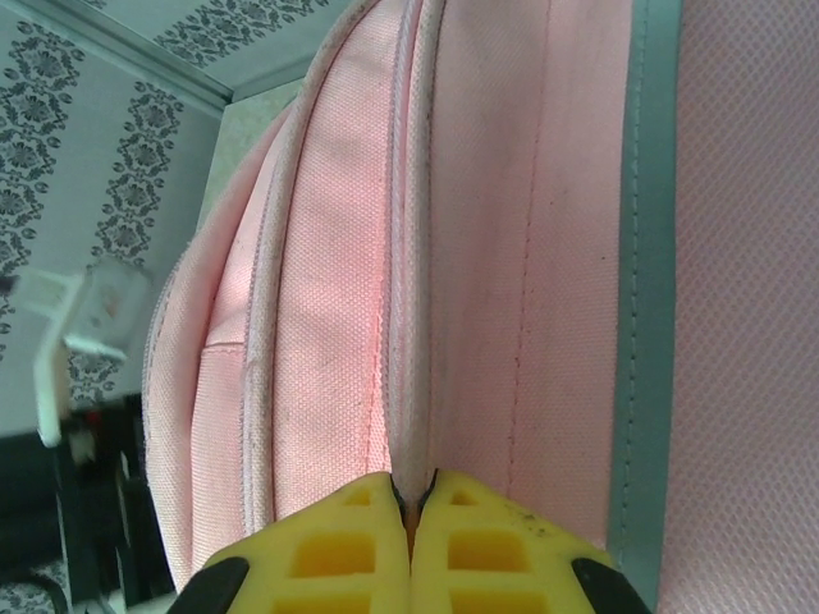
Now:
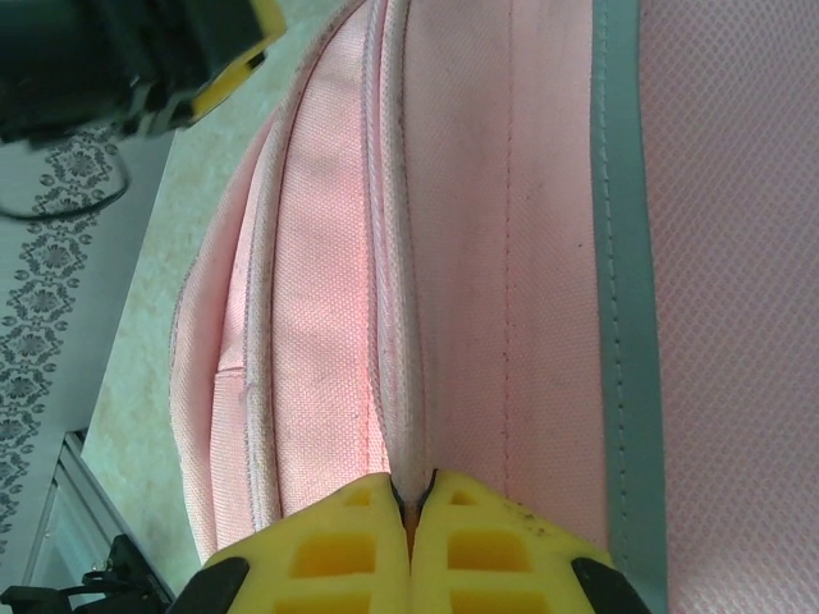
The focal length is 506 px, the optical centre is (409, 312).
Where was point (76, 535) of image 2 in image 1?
out of view
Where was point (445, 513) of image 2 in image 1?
on the gripper
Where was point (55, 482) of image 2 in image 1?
out of view
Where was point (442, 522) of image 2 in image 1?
on the gripper
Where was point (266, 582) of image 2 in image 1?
on the gripper
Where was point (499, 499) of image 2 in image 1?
on the gripper
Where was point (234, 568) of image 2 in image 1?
on the gripper
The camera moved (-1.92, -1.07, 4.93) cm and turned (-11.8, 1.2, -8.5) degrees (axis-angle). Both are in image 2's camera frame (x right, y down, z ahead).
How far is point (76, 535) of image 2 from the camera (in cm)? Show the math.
Match in image 1: out of view, so can't triangulate
Depth ≈ 64.3 cm
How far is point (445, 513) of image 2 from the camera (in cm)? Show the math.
Match in image 1: it moves with the camera, so can't triangulate
Depth ≈ 7.4 cm
